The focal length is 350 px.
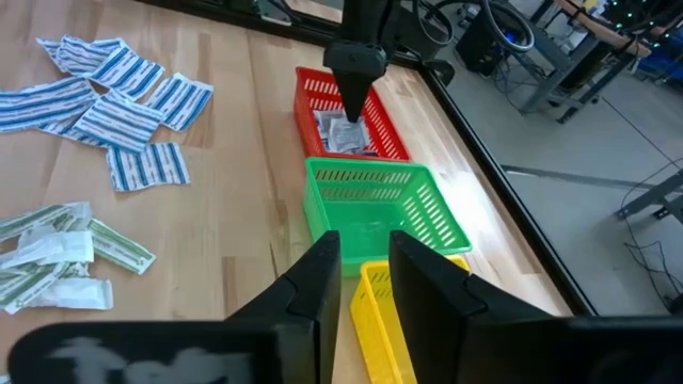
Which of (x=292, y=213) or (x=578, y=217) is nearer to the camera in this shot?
(x=292, y=213)

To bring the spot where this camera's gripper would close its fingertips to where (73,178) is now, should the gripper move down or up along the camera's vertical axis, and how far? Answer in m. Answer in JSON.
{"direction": "up", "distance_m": 0.026}

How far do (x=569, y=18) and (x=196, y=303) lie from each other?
339.0cm

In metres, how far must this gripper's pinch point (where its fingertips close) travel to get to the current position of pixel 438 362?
0.04

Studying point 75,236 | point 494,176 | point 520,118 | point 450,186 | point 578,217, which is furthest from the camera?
point 520,118

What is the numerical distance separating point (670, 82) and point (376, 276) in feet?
21.16

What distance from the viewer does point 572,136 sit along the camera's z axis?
3.23m

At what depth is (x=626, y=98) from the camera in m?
4.58

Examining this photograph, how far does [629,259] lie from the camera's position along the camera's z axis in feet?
7.32

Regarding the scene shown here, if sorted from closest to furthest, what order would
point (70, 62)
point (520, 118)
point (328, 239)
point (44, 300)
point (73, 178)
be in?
point (328, 239)
point (44, 300)
point (73, 178)
point (70, 62)
point (520, 118)

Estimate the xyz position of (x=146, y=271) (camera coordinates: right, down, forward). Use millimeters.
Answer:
(-148, 64, 263)

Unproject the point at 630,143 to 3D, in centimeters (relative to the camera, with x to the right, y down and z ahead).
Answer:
(305.6, -46.9, 360.8)

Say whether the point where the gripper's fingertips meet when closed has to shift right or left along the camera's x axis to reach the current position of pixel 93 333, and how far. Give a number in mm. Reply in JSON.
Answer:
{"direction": "left", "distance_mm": 35}

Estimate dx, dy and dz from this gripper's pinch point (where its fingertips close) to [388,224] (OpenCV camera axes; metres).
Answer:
(0.045, 0.023, 0.284)

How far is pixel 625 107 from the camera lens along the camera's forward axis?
4340 millimetres

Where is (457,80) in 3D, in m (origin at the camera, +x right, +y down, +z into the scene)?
(1.038, -0.953, 3.060)

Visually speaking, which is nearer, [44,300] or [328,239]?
[328,239]

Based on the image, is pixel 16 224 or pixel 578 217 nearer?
pixel 16 224

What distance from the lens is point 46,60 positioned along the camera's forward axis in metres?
0.36

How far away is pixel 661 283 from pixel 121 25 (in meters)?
3.02

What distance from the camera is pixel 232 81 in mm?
453

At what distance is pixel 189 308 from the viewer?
0.848 ft

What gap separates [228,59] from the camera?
482mm

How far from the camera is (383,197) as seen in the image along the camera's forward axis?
1.332 ft

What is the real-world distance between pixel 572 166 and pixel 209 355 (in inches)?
132.70

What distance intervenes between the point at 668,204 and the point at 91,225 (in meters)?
3.33

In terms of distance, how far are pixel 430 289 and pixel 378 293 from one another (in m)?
0.25
